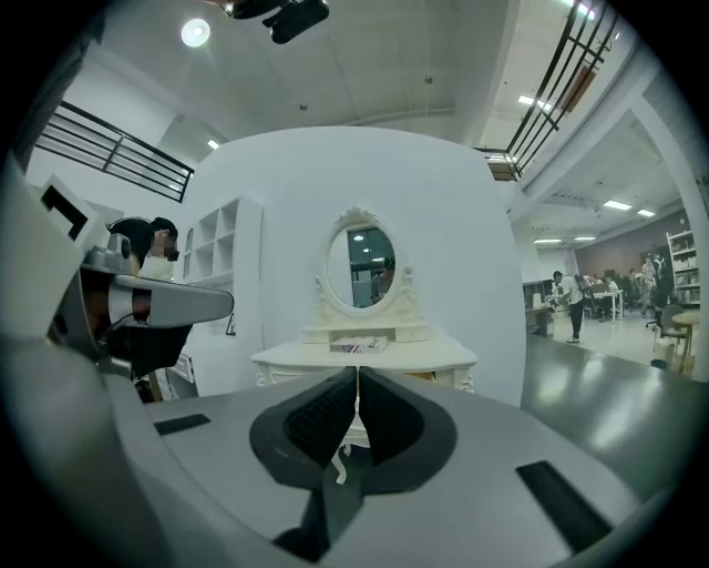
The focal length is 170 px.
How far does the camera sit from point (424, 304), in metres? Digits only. 0.934
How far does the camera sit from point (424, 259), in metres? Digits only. 0.961
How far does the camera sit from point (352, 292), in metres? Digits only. 1.081
